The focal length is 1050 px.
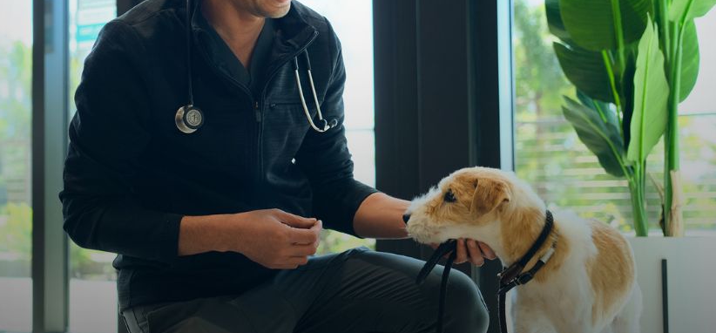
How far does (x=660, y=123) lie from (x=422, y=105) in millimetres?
733

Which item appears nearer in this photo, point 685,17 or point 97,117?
point 97,117

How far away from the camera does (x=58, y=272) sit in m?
3.68

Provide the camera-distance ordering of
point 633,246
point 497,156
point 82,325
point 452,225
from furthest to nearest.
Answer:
1. point 82,325
2. point 497,156
3. point 633,246
4. point 452,225

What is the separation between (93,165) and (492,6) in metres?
1.65

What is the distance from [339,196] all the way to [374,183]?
1.17m

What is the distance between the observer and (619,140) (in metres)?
2.71

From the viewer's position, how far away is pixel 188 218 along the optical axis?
171 centimetres

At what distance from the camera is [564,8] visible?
102 inches

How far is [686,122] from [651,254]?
67 cm

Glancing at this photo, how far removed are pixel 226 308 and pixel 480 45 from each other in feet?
5.20

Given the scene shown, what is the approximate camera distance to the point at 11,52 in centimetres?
384

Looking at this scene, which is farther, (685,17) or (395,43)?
(395,43)

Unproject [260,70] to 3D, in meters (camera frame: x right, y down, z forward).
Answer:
(-0.18, -0.18, 1.92)

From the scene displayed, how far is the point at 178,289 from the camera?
1.80 m

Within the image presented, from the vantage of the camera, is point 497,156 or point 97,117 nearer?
point 97,117

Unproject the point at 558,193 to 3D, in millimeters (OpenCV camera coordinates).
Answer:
(575, 76, 3087)

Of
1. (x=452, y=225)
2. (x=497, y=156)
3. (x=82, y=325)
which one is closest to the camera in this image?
(x=452, y=225)

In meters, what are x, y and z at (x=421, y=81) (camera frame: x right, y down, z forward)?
(0.18, -0.25, 3.12)

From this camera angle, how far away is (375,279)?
198 cm

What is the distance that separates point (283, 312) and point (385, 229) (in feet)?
0.86

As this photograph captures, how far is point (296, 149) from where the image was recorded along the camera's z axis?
80.1 inches

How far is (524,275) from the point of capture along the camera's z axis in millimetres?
1705
